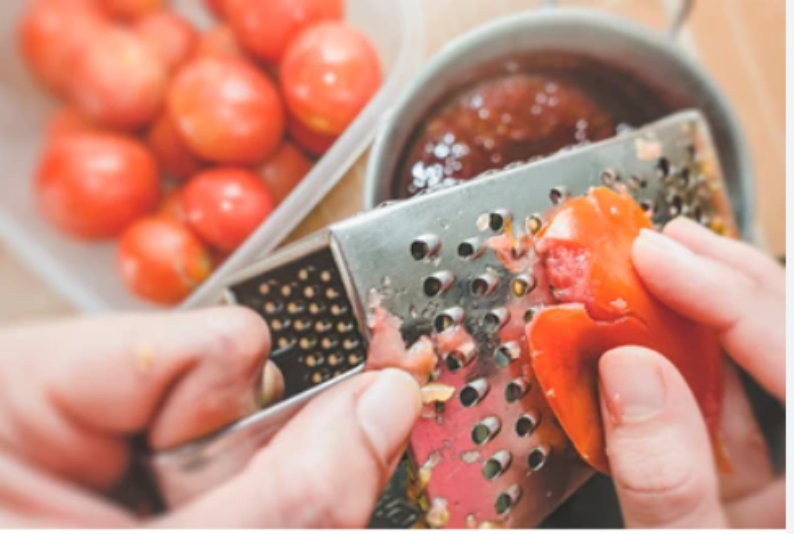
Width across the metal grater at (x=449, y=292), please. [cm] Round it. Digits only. 9
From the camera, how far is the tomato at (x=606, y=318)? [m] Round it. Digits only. 0.23
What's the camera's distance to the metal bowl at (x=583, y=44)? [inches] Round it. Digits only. 12
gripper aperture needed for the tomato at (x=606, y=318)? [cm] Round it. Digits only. 5
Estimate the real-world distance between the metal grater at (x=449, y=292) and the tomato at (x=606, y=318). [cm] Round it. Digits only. 5
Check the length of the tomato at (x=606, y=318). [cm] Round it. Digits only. 7
